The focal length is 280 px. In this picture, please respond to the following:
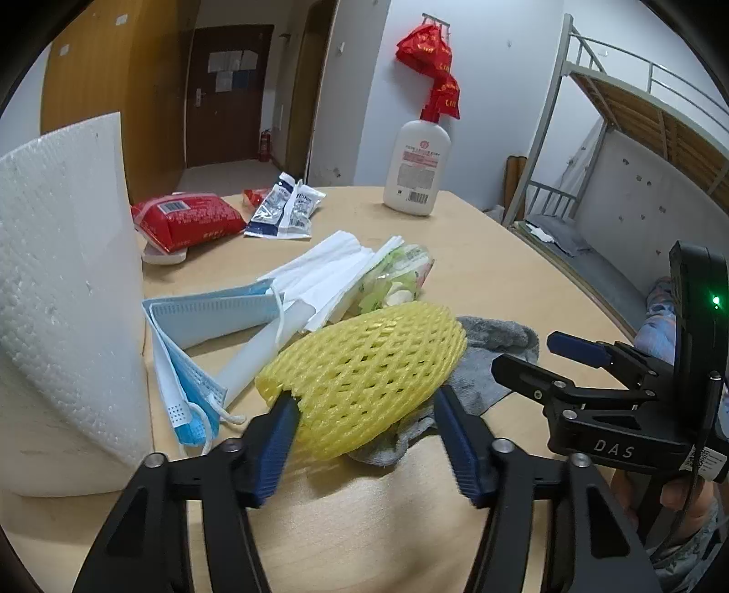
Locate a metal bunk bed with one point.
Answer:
(663, 127)

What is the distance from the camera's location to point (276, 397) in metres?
0.105

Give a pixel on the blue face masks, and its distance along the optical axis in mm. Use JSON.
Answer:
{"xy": [199, 322], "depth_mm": 159}

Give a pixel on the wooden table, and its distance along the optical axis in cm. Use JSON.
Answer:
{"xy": [479, 255], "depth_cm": 35.4}

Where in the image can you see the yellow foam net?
(364, 360)

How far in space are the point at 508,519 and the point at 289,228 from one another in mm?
317

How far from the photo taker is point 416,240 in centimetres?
34.8

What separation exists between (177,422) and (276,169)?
3.504 metres

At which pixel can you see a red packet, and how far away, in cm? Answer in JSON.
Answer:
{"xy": [187, 221], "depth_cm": 21.4}

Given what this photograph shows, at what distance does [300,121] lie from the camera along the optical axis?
89.22 inches

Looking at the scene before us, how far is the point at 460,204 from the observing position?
519 mm

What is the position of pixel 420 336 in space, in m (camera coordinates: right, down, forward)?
(0.028, 0.010, 0.142)

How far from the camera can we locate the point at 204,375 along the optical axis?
112 millimetres

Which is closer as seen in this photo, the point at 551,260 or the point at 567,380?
the point at 567,380

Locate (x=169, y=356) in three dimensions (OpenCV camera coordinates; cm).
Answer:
(-10.0, 2.0, 11.7)

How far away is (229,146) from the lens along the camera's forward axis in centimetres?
293.3

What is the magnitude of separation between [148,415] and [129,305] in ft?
0.238

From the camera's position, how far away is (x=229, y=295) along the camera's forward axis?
0.163 meters

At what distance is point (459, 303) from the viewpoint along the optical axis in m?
0.264

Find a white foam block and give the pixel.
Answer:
[63, 283]

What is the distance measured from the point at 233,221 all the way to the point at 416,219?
25.9 centimetres

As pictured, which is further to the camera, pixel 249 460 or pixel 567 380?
pixel 567 380

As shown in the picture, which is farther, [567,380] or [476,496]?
[567,380]
